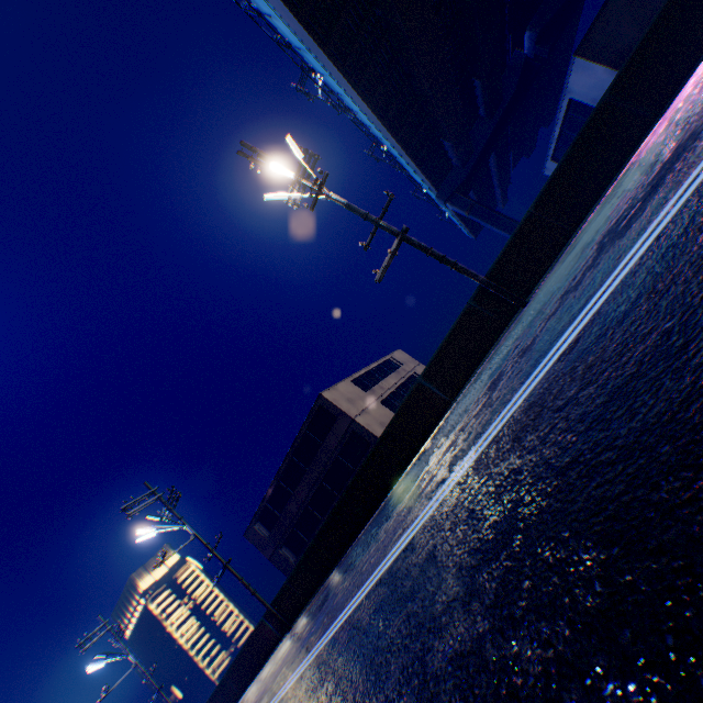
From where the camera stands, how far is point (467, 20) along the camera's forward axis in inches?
984

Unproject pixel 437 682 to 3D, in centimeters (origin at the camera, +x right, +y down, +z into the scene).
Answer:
(31, 121, 128)

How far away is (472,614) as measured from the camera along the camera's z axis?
137 cm

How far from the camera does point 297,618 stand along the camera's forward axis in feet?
50.0

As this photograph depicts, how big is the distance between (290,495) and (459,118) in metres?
35.9

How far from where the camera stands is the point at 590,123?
846 cm

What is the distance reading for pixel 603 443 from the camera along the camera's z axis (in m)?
1.28

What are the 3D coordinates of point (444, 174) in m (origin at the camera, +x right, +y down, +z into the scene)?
(10.93, -20.90, 41.41)

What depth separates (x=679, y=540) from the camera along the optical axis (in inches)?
29.5

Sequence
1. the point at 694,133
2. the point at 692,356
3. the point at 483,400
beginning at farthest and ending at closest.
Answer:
1. the point at 483,400
2. the point at 694,133
3. the point at 692,356

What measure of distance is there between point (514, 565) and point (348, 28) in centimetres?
2378

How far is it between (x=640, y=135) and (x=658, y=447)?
10601mm

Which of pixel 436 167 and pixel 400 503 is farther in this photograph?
pixel 436 167

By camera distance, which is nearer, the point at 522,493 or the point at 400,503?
the point at 522,493

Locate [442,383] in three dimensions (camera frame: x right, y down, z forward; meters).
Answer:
(2.84, 1.02, 11.02)

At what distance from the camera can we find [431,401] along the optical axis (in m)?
11.3

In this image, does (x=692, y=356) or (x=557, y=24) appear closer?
(x=692, y=356)

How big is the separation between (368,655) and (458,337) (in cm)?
917

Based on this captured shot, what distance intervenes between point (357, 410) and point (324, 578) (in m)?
12.3

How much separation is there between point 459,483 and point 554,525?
1.89 meters

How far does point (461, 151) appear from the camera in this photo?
36906 millimetres

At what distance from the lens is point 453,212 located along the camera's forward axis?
54.7 m

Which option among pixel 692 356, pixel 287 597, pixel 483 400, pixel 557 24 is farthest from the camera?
pixel 557 24
